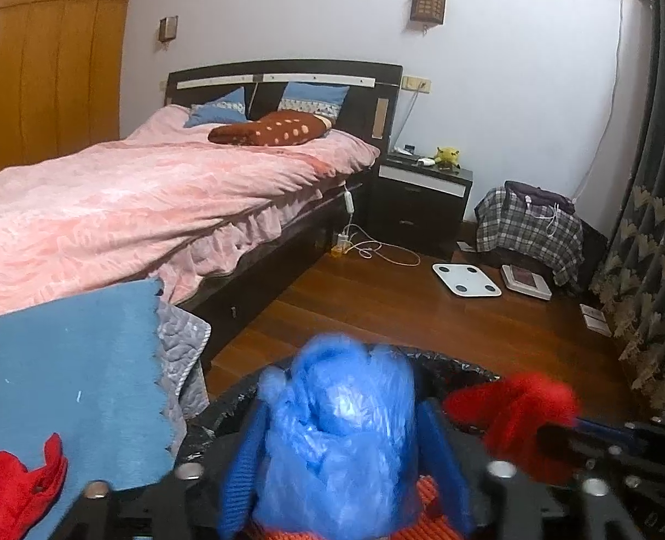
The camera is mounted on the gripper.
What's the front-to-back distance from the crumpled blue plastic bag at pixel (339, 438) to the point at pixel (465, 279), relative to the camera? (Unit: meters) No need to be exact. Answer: 1.46 meters
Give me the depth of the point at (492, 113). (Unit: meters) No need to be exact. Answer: 1.65 meters
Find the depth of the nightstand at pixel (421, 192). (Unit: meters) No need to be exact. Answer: 1.65 meters
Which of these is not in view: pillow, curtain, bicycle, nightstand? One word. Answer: Bicycle
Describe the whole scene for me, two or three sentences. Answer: A bedroom with a wooden floor, a bed with pink bedding and a dark headboard, and a dark nightstand beside it. In the foreground, a crumpled blue plastic bag is over a bin with a black liner, with gripper parts along the bottom edge. A plaid cloth is draped over something by the far wall, near a patterned curtain.
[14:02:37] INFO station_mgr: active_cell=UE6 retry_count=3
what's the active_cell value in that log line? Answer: UE6
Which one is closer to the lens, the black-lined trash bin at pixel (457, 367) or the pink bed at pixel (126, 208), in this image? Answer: the black-lined trash bin
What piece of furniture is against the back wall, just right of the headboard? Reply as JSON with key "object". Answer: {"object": "nightstand"}
